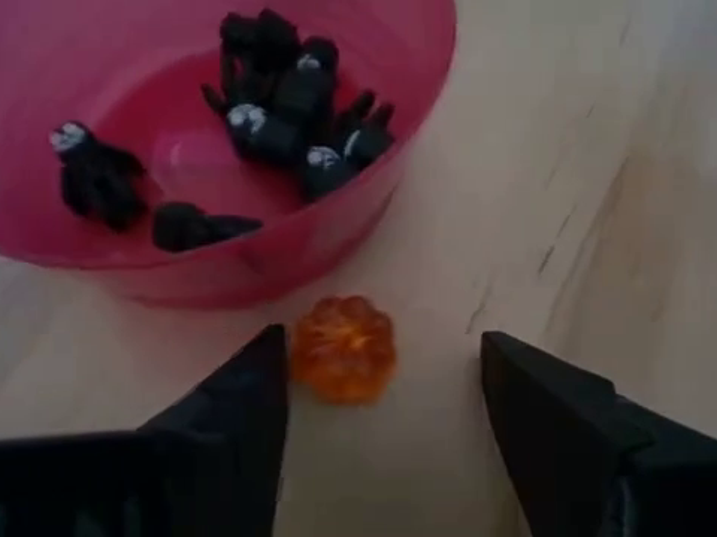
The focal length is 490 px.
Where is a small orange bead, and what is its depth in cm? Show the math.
Location: (341, 342)
Edges: (343, 299), (343, 403)
Size in the image = 403 - 299 = 104 px
Real size ≈ 2.3 cm
Distance from the camera = focal length · real size / size in the image = 490 · 2.3 / 104 = 10.8 cm
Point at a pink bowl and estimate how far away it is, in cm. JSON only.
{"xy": [6, 67], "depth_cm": 12.2}
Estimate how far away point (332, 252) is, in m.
0.114
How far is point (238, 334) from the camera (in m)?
0.120
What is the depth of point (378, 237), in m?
0.132
